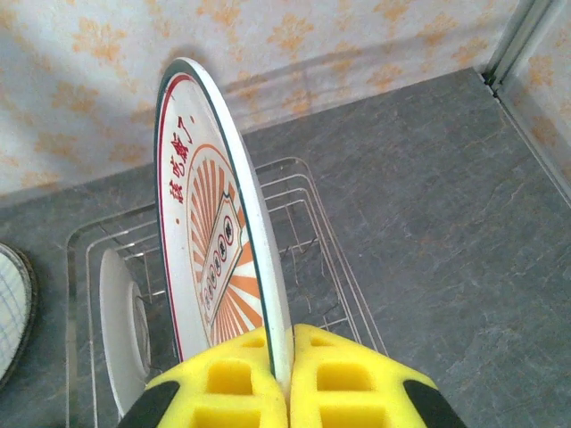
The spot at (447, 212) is 0 mm above the countertop.
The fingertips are 373 mm off the countertop.
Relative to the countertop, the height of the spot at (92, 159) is 46 mm.
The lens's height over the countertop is 472 mm.
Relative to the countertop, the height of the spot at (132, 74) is 168 mm.
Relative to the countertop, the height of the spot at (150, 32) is 213 mm.
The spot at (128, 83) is 157 mm above the countertop.
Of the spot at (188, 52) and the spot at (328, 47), the spot at (188, 52) is higher.
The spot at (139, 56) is 188 mm above the countertop.
